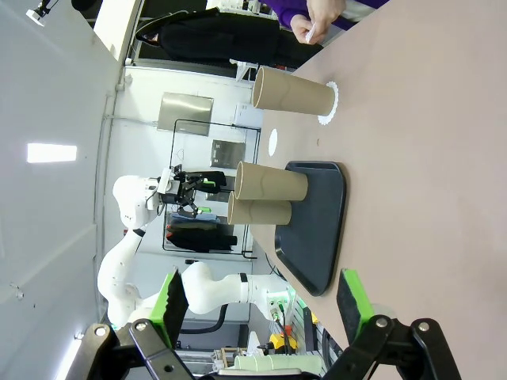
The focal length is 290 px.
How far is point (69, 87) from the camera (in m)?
2.314
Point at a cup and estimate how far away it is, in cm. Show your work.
Position in the image: (257, 181)
Edge pixels: (235, 179), (306, 192)
Apparent span = √((306 - 235)² + (192 - 179)²) = 72 px
Real span ≈ 16.7 cm
Depth = focal length × real span / apparent span = 290 × 16.7 / 72 = 67.3 cm
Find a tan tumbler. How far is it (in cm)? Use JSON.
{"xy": [279, 91], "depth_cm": 51.9}
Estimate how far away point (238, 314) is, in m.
4.472
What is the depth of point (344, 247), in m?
0.479
